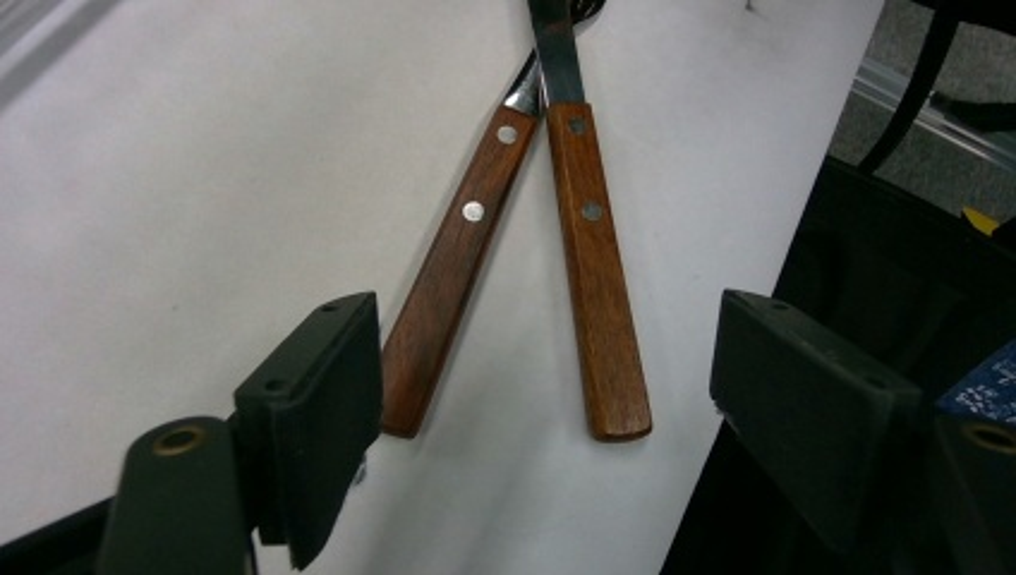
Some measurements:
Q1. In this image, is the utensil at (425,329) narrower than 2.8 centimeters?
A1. Yep

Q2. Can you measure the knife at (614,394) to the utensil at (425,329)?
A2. 5.1 centimeters

